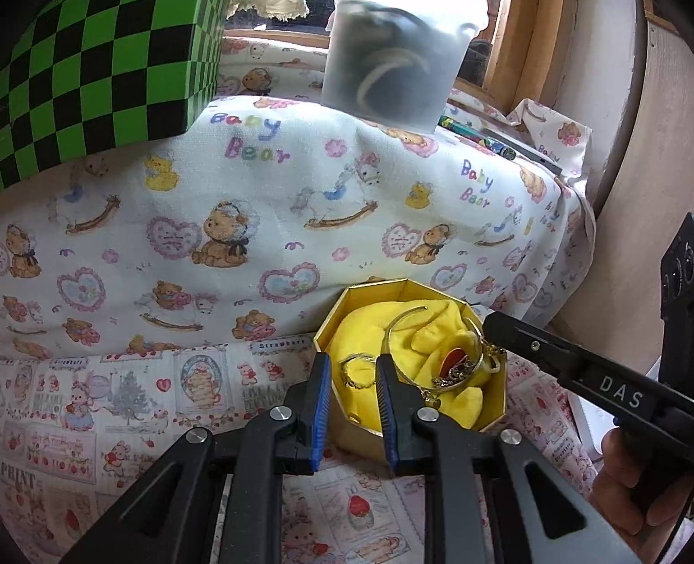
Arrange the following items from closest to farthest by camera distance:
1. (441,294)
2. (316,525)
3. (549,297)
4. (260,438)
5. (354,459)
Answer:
(260,438) → (316,525) → (354,459) → (441,294) → (549,297)

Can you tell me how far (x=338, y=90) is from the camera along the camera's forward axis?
127 mm

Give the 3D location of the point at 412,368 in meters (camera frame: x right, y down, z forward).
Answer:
(0.044, 0.058, 0.176)

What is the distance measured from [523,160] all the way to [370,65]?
0.501 feet

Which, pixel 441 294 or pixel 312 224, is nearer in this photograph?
pixel 312 224

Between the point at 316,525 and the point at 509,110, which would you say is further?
the point at 509,110

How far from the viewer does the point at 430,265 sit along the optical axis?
198 millimetres

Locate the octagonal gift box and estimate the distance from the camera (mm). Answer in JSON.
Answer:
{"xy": [494, 408], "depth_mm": 133}

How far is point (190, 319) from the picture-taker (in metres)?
0.149

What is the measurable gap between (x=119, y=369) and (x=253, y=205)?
5.67 inches

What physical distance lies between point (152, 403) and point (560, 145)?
45.5 cm

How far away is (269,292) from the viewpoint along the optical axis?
157mm

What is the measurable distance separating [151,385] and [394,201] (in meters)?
0.185

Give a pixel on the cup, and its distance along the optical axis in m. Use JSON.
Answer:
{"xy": [397, 56], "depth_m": 0.105}

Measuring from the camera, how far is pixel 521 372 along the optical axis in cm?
19.9

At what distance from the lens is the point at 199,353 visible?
16.1 centimetres

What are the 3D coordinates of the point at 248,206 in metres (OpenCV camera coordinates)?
(-0.045, -0.035, 0.119)

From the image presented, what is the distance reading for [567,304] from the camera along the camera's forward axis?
0.285 metres

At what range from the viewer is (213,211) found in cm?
11.2
